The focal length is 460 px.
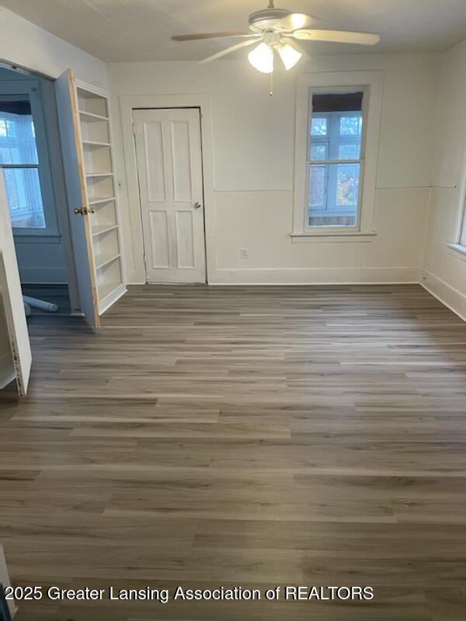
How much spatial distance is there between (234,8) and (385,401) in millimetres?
2952

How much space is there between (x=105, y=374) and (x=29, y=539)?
5.11 feet

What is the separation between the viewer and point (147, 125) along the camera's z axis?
5.32m

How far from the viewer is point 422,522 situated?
1.92 metres

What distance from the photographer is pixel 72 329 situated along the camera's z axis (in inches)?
169

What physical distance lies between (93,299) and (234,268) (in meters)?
2.08

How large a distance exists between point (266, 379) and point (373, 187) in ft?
10.5

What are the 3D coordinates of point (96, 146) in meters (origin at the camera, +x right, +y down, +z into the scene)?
(-1.53, -1.85, 5.14)

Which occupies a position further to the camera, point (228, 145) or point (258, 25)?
point (228, 145)

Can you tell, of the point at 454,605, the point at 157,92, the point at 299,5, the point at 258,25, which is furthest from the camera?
the point at 157,92

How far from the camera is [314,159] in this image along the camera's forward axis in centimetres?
536

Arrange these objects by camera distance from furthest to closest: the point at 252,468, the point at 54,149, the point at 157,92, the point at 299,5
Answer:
1. the point at 157,92
2. the point at 54,149
3. the point at 299,5
4. the point at 252,468

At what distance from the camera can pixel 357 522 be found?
1925 millimetres

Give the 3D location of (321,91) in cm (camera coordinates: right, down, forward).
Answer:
(99, -247, 516)

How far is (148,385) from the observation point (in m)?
3.18

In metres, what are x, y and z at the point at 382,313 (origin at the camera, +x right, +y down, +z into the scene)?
(1.49, 0.03, 4.55)

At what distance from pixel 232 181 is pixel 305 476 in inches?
157

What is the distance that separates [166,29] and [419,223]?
3.47m

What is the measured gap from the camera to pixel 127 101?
17.1ft

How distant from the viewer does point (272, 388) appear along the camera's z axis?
10.1 ft

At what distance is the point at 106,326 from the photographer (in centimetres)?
438

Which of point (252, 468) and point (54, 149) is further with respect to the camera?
point (54, 149)

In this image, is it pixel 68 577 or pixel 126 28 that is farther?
pixel 126 28
